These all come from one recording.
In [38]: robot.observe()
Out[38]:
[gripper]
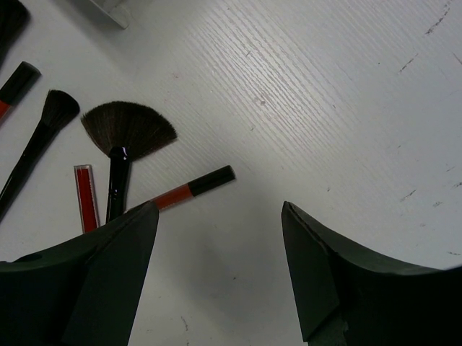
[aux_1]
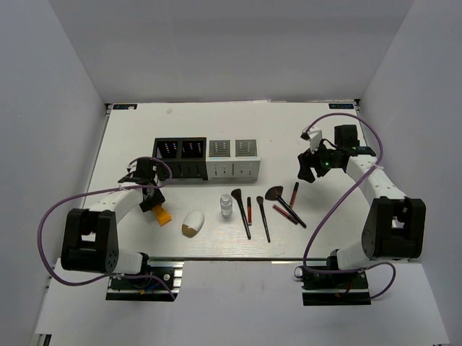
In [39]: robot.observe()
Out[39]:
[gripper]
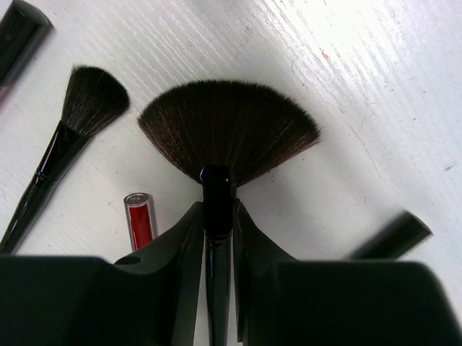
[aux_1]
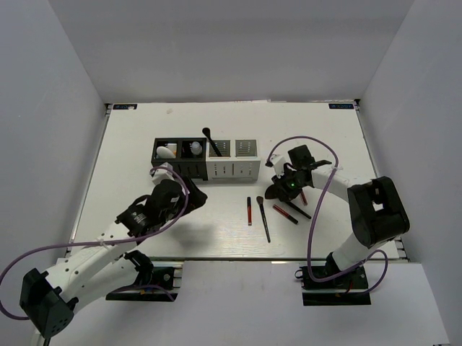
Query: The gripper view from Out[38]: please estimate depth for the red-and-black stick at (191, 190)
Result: 23.6 cm from the camera.
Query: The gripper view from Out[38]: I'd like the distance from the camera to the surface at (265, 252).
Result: Depth: 24.9 cm.
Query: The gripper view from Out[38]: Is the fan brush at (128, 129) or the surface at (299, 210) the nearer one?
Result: Going with the surface at (299, 210).
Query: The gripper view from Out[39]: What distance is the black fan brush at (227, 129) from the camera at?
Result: It's about 13.0 cm away.
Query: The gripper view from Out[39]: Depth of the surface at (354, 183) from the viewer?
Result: The camera is 13.6 cm from the surface at (354, 183).
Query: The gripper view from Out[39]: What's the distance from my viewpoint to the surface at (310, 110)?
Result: 12.5 cm or so.
